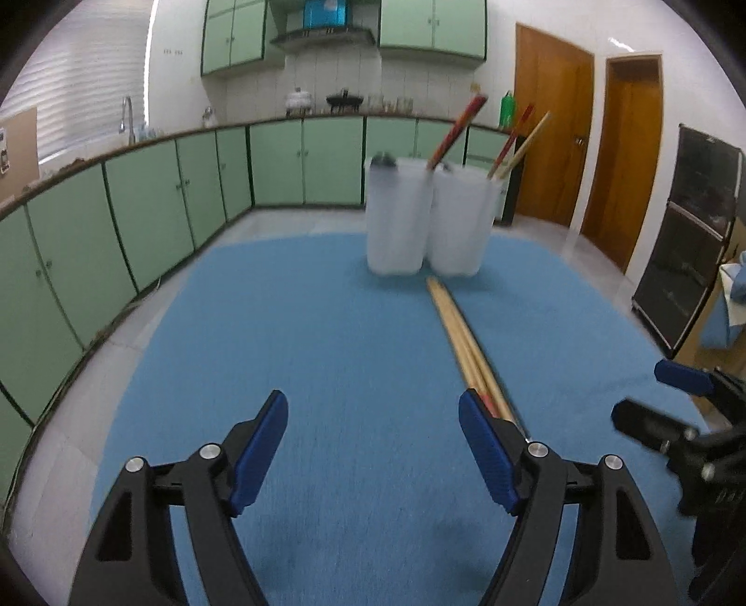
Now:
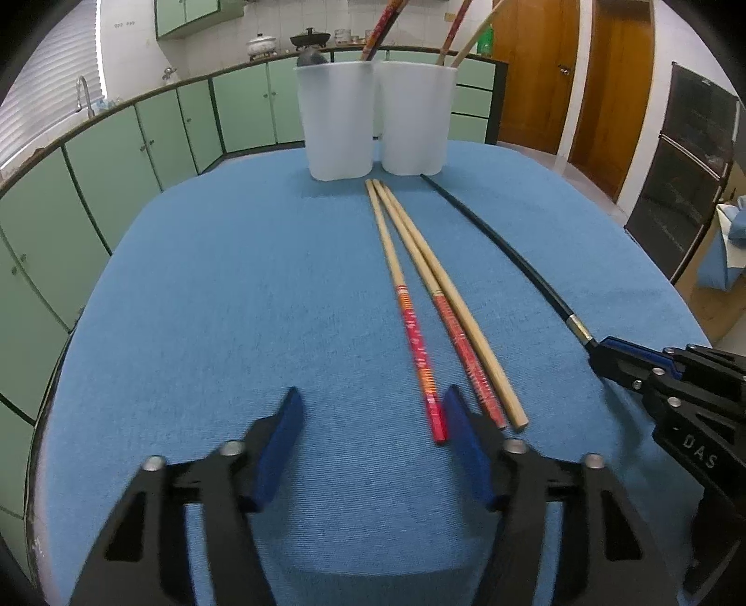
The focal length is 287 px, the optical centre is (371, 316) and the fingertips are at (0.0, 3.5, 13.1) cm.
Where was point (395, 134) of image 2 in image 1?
[444, 237]
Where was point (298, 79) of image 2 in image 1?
[369, 178]
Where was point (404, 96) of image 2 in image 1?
[457, 206]
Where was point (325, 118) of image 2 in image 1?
[390, 219]
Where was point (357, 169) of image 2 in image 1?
[411, 267]
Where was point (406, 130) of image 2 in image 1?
[454, 234]
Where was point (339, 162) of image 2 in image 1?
[396, 258]
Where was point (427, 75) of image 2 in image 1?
[479, 188]
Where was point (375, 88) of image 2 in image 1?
[432, 195]
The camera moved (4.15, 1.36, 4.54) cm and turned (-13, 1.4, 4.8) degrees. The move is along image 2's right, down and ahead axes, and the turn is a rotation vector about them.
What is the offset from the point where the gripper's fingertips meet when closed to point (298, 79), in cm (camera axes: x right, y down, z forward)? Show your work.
Same point in image 1: (369, 178)
Lens distortion: too large to triangulate
Estimated depth ≈ 17.6 cm
Right of the camera ≈ -6.3 cm
Down from the camera ≈ -20.3 cm
Offset = (right, down, depth) - fingertips = (-6.3, -20.3, 17.6) - (0.0, 3.5, 13.1) = (-6.3, -23.8, 4.5) cm
Is that point where the fingertips would close? no
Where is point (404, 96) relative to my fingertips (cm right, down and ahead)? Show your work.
Same point in image 1: (457, 206)
Lens distortion: large, but it has little effect on this depth
With the camera's turn undone = (457, 206) rotated by (13, -1.4, -4.8) degrees = (446, 116)
Disparity in x = 446 - 404 = 42 px
Pixels from centre = 446 - 371 = 75 px
Depth = (focal length · move right - pixels from centre · move ahead) / disparity = (287 · 4.15 - 75 · 4.54) / 42 = (1191.05 - 340.5) / 42 = 850.55 / 42 = 20.3 cm
Right of the camera ≈ 2.9 cm
Down from the camera ≈ -20.0 cm
Offset = (right, down, depth) - fingertips = (2.9, -20.0, 20.3) - (0.0, 3.5, 13.1) = (2.9, -23.5, 7.2) cm
Is that point where the fingertips would close? no
